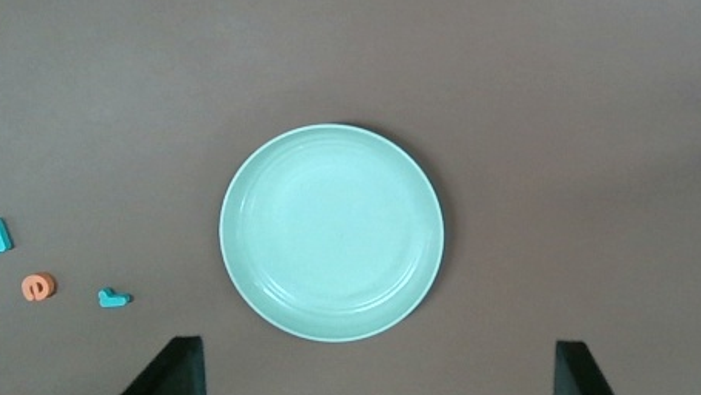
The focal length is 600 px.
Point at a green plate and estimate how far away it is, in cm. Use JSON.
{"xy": [332, 232], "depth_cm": 54.8}
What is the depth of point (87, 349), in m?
0.57
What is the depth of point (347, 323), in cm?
55.1
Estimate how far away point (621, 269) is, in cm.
55.2
